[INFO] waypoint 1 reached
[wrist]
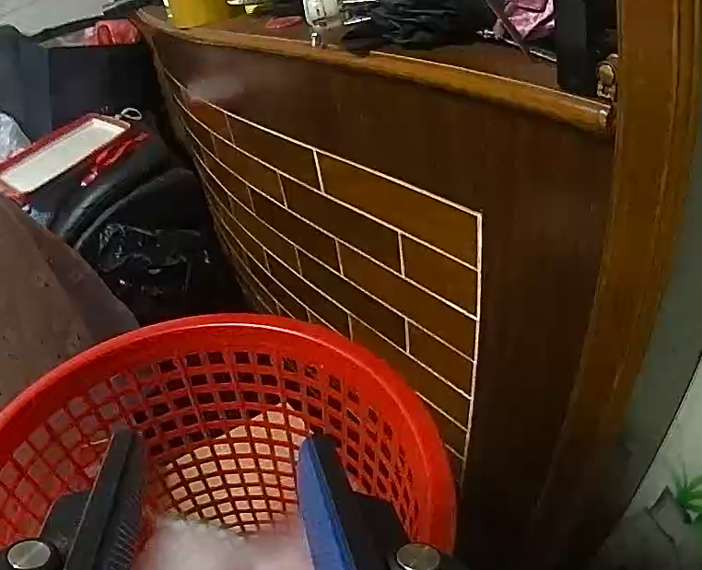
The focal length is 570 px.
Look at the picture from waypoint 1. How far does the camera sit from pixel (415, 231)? Looking through the camera, pixel (415, 231) is about 49.6 cm away.
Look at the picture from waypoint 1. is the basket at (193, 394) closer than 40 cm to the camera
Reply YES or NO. YES.
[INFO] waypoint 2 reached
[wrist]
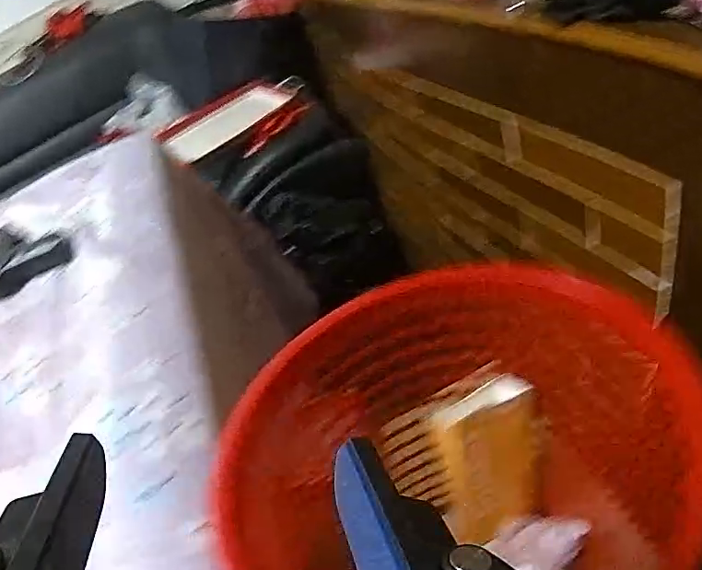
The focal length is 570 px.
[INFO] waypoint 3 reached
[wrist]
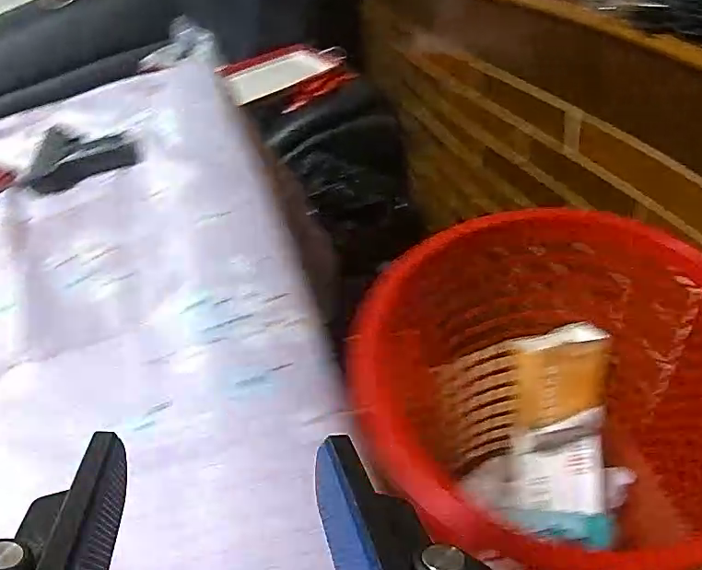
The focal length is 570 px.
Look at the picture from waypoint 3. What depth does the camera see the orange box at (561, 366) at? The depth at the orange box at (561, 366) is 31.5 cm.
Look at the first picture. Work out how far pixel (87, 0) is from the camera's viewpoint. In camera coordinates, pixel (87, 0) has a depth of 145.0 cm.
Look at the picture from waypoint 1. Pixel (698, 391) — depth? The estimated depth of pixel (698, 391) from the camera is 45.3 cm.
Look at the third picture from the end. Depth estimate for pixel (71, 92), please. Pixel (71, 92) is at a depth of 113.8 cm.
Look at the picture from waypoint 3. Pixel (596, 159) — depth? From the lens, pixel (596, 159) is about 56.5 cm away.
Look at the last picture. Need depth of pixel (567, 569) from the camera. As far as I can tell, pixel (567, 569) is 15.3 cm from the camera.
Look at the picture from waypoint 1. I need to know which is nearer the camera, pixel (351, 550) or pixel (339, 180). Comparing pixel (351, 550) and pixel (339, 180), the smaller distance from the camera belongs to pixel (351, 550).
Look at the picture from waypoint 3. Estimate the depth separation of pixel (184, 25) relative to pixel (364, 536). Pixel (184, 25) is farther from the camera than pixel (364, 536) by 123.8 cm.
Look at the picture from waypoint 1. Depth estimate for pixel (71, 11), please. Looking through the camera, pixel (71, 11) is about 143.8 cm away.
